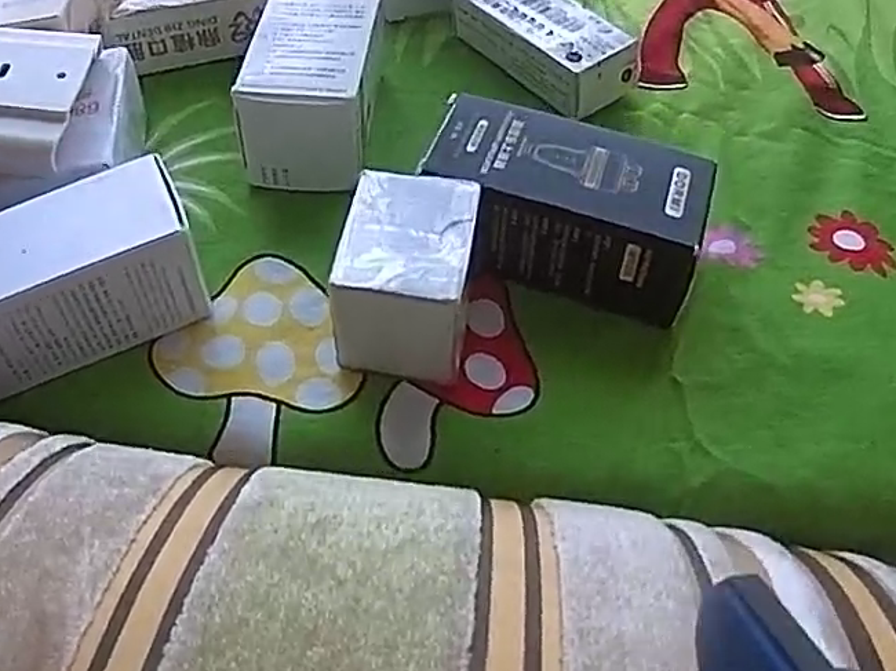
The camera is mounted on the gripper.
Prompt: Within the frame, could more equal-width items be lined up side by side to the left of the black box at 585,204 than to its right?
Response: Yes.

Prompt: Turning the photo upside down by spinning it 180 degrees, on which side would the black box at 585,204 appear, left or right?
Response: Left.

